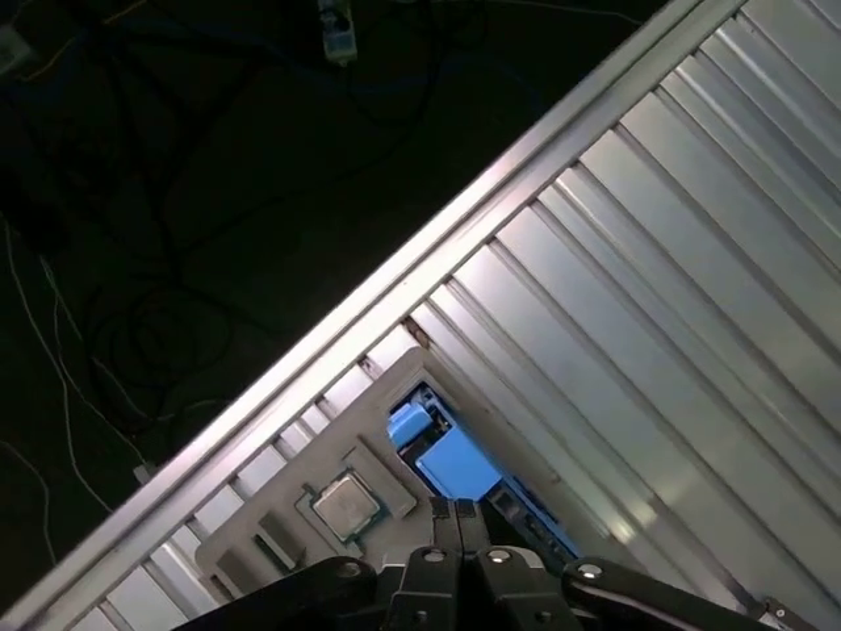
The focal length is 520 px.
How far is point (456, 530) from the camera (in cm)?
13.4
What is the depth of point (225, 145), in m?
1.191
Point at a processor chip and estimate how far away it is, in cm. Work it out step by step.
Pixel: (346, 505)
Edge pixels: (330, 487), (363, 527)
Size in the image = sqrt((363 - 330)^2 + (527 - 487)^2) = 52 px
True size: about 3.3 cm
Depth = focal length * true size / size in the image = 520 * 3.3 / 52 = 33.0 cm
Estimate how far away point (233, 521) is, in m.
0.340
